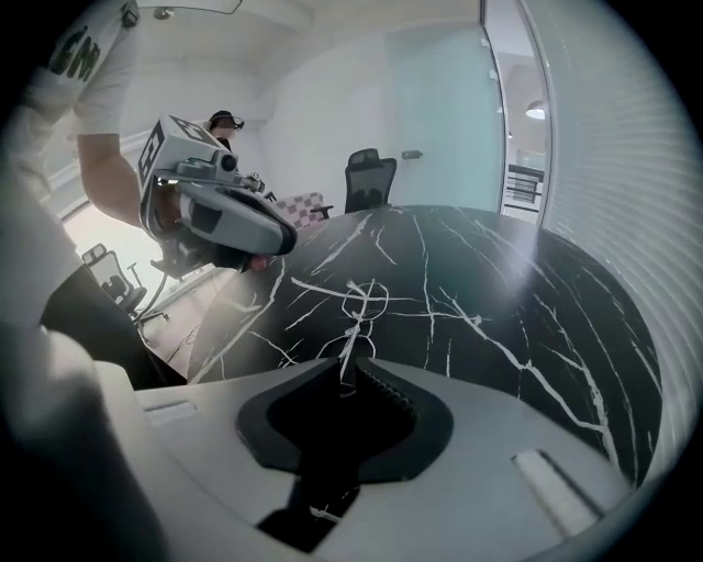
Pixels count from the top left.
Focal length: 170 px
What's the depth of the point at (437, 299) in this frame?
16.6 centimetres
Measure how far the point at (460, 248) and the point at (483, 171) are from each other.
157.5 centimetres
Quick one: depth of the point at (208, 178)?
11.1 centimetres
The point at (460, 248) and the point at (403, 182): which of them is farther from the lens?
The point at (403, 182)
The point at (326, 125): how much farther than the point at (483, 171)?
45.4 centimetres
need distance the point at (208, 178) to the point at (437, 299)
26.1 centimetres
So how far away from us is the point at (230, 292) in this picture?
24.4 centimetres
